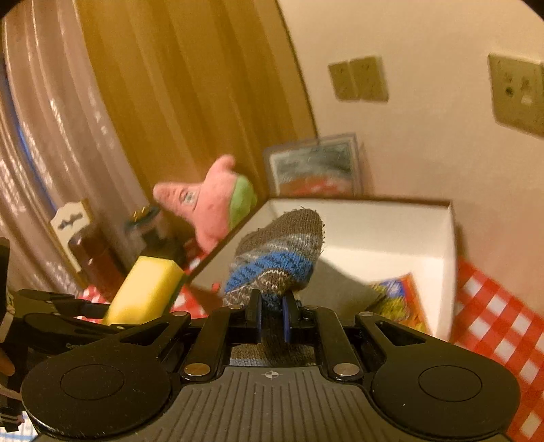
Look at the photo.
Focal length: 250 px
Which is closer: pixel <363, 335>, pixel <435, 284>?

Pixel <363, 335>

Say how far pixel <258, 301> is from pixel <363, 335>.

4.4 centimeters

From the viewpoint of this shot, is pixel <203, 232> under 100 centimeters away? Reply YES or NO.

YES

depth check: pixel <211, 349> beyond pixel <116, 248>? Reply YES or NO.

NO

distance camera pixel <342, 336>

7.3 centimeters

Give the depth of pixel <258, 301> relative to the camera.

10.2 centimeters

